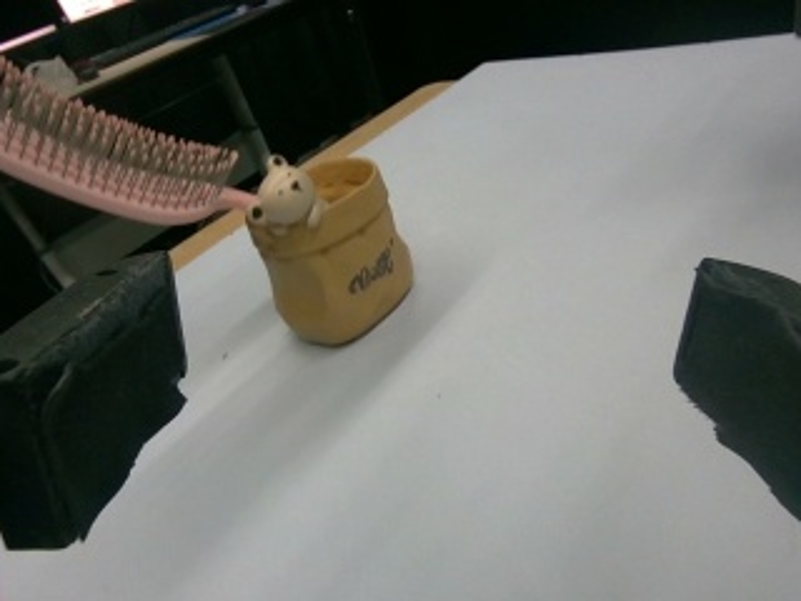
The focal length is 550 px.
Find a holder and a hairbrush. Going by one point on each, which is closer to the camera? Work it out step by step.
Holder: pixel (344, 256), depth ~ 28.0 cm
Hairbrush: pixel (66, 138), depth ~ 21.5 cm
Depths: 21.5 < 28.0
Closer: hairbrush
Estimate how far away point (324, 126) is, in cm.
251.7
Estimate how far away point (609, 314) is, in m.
0.27
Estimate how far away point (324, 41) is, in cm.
235.9
